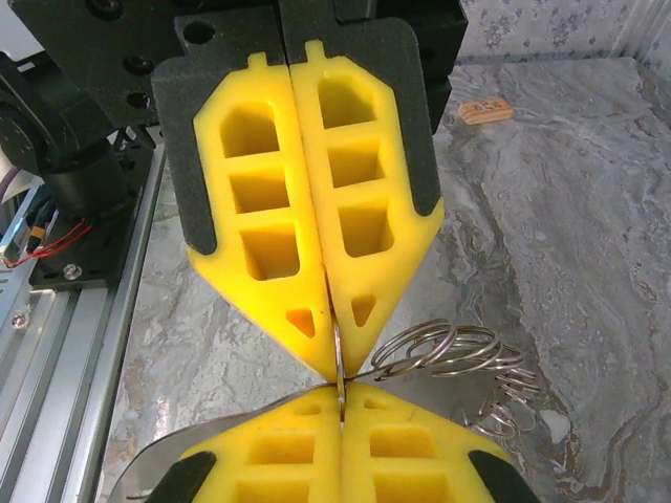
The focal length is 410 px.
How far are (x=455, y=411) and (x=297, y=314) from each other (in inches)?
9.29

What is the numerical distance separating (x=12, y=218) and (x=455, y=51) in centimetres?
45.3

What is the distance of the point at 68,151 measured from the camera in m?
0.306

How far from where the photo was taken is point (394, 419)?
0.243ft

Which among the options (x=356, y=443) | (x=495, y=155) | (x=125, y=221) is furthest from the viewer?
(x=495, y=155)

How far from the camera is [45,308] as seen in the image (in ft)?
1.065

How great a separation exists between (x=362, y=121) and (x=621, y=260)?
14.92 inches

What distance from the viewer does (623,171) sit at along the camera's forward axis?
455 millimetres

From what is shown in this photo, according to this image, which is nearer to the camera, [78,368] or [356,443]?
[356,443]

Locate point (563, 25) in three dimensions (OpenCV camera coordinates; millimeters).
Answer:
(365, -365, 652)

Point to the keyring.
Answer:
(451,351)

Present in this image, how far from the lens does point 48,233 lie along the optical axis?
1.213ft

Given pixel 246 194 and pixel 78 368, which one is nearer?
pixel 246 194

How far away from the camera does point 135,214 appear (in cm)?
39.3

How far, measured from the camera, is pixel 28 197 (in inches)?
16.35

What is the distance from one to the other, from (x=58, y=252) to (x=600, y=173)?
550mm

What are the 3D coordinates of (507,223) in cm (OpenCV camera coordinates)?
(16.6, -2.7, 39.6)

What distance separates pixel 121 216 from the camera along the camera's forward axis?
1.256ft
